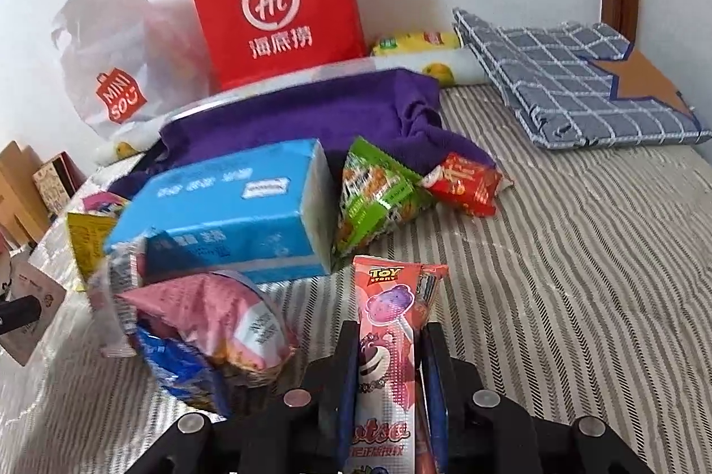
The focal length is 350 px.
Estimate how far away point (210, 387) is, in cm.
13.1
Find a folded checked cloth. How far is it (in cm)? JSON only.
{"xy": [570, 81], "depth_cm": 33.6}
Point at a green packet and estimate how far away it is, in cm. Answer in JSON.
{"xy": [378, 194], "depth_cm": 19.2}
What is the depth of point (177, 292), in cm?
13.8
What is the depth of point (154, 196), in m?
0.202
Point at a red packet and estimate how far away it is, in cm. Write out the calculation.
Position in the image: (466, 185)
Edges: (434, 169), (495, 197)
Size in pixels = √((495 − 434)² + (197 − 169)²) = 67 px
Real size ≈ 4.5 cm
Distance from the camera = focal length × real size / size in pixels = 350 × 4.5 / 67 = 23.5 cm
